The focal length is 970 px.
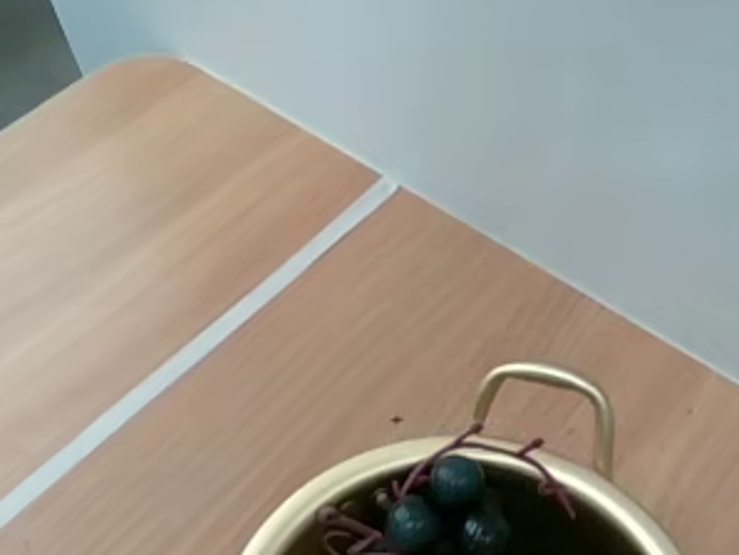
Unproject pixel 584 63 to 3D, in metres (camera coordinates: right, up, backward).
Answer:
(0.085, 0.084, -0.391)

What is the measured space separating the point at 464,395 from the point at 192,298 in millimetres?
153

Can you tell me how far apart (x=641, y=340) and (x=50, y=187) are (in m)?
0.34

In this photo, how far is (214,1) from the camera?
56.5 cm

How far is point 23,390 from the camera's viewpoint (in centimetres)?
47.3

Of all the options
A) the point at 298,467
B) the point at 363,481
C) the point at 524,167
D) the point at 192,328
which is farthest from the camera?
the point at 192,328

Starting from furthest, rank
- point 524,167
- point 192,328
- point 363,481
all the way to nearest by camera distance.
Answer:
point 192,328 > point 524,167 > point 363,481

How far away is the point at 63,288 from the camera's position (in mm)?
514

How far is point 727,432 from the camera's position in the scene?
42.4 centimetres

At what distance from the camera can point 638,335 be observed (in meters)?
0.46

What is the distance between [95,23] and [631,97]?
441 millimetres

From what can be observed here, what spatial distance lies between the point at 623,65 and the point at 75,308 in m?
0.30

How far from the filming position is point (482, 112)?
45.7 cm

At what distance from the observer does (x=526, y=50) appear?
0.41 m

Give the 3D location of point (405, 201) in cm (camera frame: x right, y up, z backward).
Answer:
(2.0, 4.0, -53.5)

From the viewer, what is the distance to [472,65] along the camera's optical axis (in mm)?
440

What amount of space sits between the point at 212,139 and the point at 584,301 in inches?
9.52

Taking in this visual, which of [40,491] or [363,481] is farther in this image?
[40,491]

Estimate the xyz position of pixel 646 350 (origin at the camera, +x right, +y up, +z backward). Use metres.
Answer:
(0.133, -0.036, -0.458)

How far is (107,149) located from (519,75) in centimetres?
27.2

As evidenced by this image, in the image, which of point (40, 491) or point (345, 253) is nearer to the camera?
point (40, 491)

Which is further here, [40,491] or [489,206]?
[489,206]

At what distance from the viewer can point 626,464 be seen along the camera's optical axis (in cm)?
41.7
